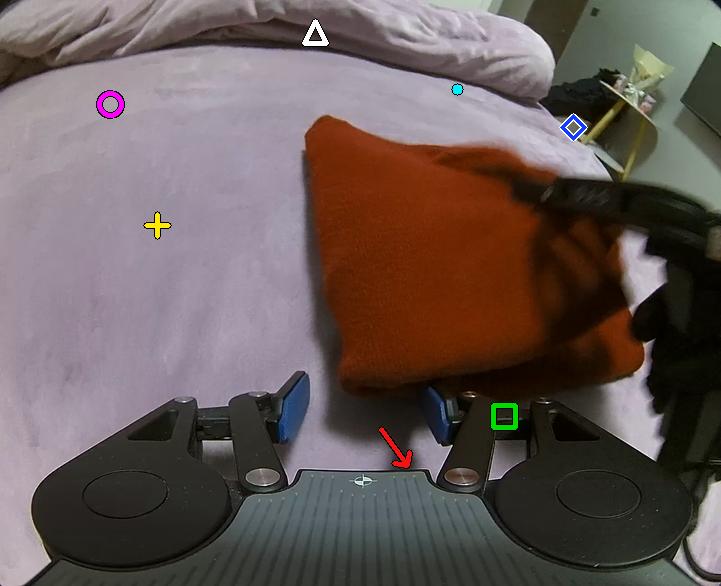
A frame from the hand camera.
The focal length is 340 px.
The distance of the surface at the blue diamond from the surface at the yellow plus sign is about 228.2 cm.
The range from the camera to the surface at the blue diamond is 160.7 cm.
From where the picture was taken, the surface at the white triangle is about 52.1 cm away.
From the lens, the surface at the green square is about 9.1 cm away.
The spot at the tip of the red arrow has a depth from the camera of 14.5 cm.
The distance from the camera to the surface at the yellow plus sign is 20.4 cm.
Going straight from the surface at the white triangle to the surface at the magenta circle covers 43.3 cm.
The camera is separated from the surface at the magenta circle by 29.8 cm.
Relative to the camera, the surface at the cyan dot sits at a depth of 56.5 cm.
